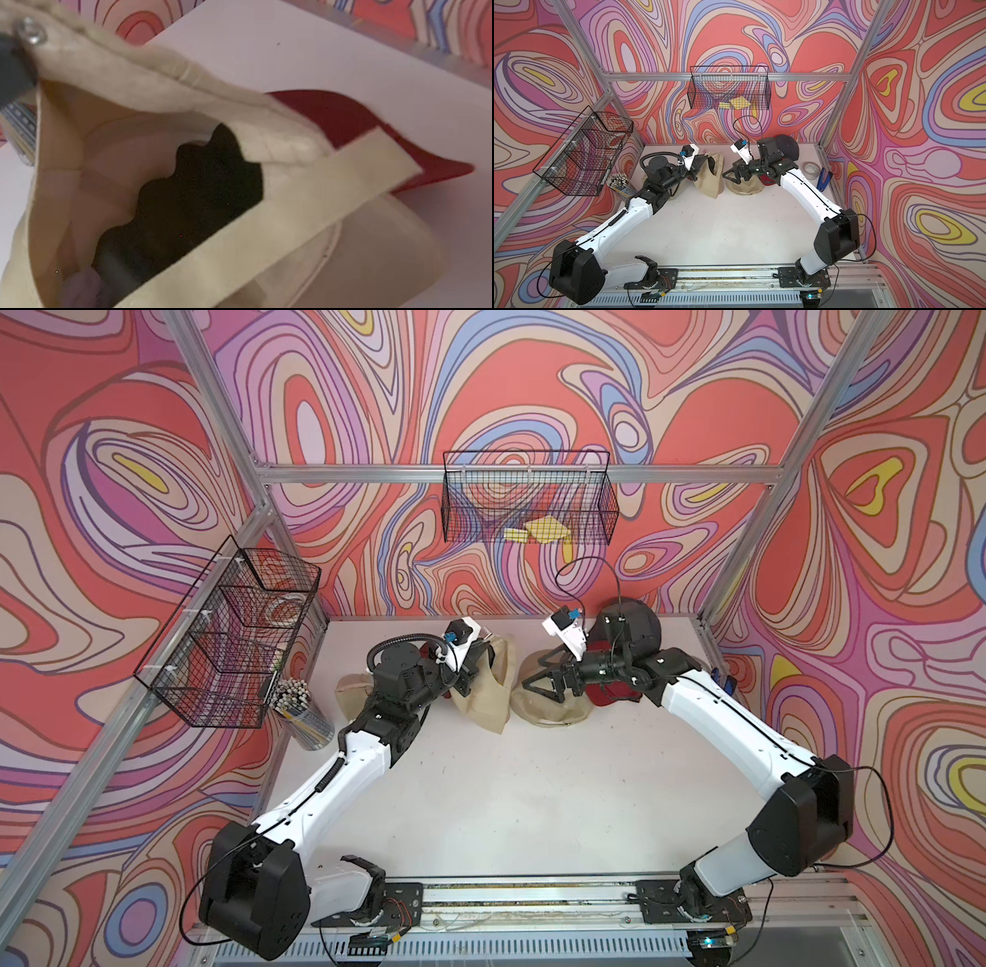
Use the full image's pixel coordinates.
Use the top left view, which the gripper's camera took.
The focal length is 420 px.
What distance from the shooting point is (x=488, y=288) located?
39.4 cm

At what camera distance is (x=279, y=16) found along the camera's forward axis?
676 mm

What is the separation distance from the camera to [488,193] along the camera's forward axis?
0.45 metres

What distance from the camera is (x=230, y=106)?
0.13m

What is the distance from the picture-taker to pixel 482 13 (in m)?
0.55

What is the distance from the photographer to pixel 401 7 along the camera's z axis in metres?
0.62

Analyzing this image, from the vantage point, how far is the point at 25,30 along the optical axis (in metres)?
0.10

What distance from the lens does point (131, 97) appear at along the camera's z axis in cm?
12.1

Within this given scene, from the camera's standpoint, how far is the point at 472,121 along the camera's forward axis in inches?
19.96

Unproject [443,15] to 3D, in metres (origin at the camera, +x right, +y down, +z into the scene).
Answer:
(0.194, -0.129, 0.584)

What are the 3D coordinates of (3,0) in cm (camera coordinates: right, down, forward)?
(-5.9, -3.7, 9.9)

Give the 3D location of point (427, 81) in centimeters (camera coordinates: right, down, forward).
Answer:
(17.5, -6.2, 55.1)
